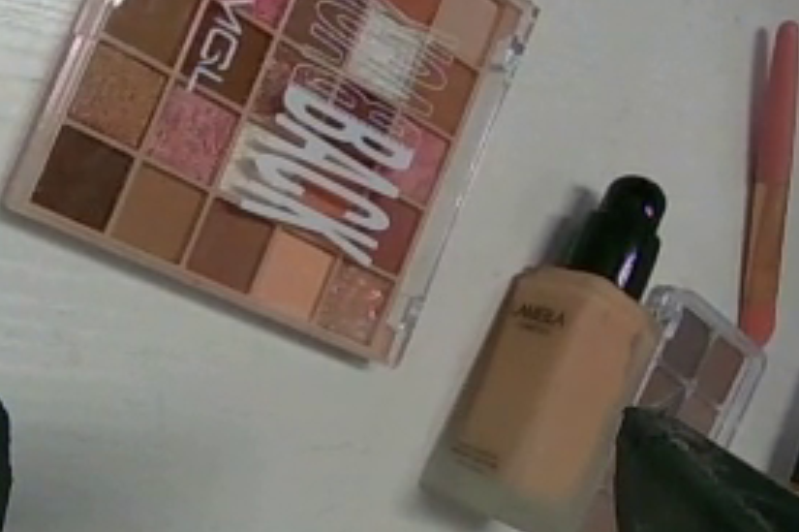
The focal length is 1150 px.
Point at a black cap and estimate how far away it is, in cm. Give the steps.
Pixel: (617, 245)
Opposite edges: (605, 274), (647, 182)
Size in pixels = √((647 - 605)² + (274 - 182)²) = 101 px
True size ≈ 2.9 cm
Distance from the camera = focal length × true size / size in pixels = 1150 × 2.9 / 101 = 33.0 cm
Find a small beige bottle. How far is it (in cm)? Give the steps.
Pixel: (527, 446)
Opposite edges: (494, 515), (650, 181)
Size in pixels = √((650 - 494)² + (515 - 181)²) = 369 px
True size ≈ 10.0 cm
Distance from the camera = focal length × true size / size in pixels = 1150 × 10.0 / 369 = 31.2 cm
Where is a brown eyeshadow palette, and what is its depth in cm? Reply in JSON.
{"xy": [289, 62], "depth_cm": 26.1}
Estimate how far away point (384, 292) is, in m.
0.286
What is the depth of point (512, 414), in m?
0.298
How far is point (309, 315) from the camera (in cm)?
27.6
